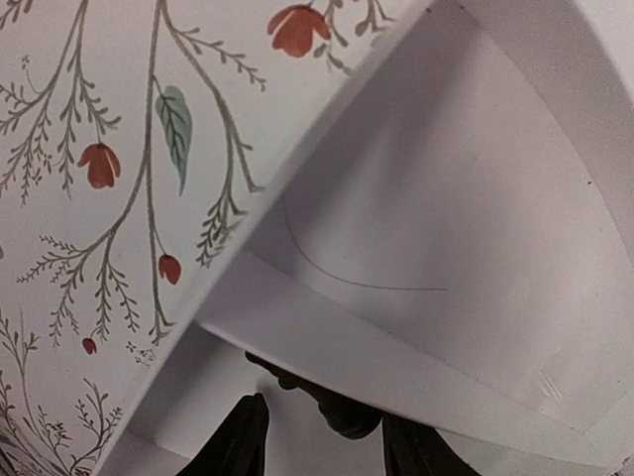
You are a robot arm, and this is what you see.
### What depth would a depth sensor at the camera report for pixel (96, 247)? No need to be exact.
8 cm.

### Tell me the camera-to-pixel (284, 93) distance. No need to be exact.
7 cm.

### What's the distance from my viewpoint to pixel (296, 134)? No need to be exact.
7 cm.

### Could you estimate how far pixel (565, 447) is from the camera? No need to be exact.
12 cm.

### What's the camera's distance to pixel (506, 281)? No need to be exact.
9 cm.

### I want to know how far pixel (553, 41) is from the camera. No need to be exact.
6 cm.

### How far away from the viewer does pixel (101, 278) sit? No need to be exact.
8 cm.

